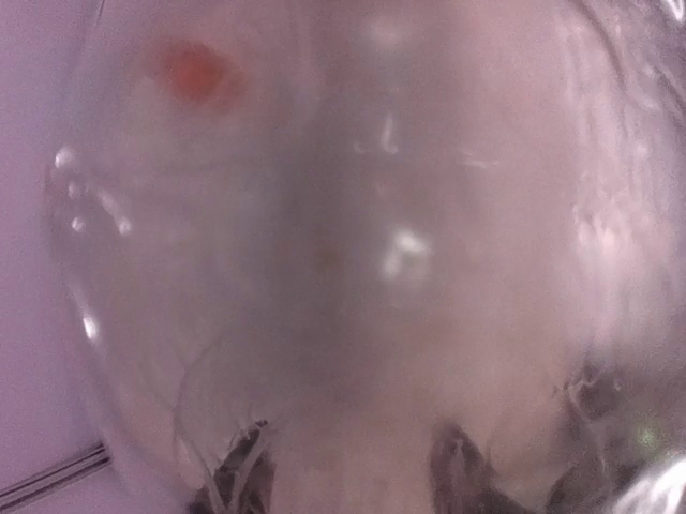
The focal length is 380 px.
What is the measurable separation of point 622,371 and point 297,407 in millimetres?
324

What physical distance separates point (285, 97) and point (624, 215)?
341mm

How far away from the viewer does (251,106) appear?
38.4cm

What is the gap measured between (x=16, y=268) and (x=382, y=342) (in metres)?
0.591

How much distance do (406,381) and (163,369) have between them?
0.333 meters

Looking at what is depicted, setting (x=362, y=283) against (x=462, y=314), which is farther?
(x=362, y=283)

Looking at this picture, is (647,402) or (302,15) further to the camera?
(302,15)

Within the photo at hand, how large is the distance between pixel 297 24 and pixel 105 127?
360 millimetres

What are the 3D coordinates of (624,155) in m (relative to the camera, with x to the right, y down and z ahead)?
(0.235, -0.086, 0.249)

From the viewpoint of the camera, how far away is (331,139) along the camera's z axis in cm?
35.0

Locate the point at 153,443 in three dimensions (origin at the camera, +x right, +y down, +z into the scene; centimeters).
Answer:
(-29.8, 29.2, 49.3)

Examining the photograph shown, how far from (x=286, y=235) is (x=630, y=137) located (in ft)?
1.101

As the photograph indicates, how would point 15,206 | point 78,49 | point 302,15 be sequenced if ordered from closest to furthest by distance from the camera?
point 302,15, point 15,206, point 78,49

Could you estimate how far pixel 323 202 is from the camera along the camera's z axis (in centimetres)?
35.7

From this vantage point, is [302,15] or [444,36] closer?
[444,36]

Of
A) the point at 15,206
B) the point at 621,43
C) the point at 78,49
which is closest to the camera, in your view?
the point at 621,43

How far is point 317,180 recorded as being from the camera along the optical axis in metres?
0.358

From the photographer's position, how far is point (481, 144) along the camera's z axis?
11.72 inches

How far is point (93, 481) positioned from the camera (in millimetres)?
499

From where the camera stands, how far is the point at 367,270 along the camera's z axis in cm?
34.4

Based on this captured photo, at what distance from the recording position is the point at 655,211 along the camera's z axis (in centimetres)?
24.1

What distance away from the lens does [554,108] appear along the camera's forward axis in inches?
10.64

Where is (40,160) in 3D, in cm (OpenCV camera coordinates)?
(-52.3, -16.8, 48.9)
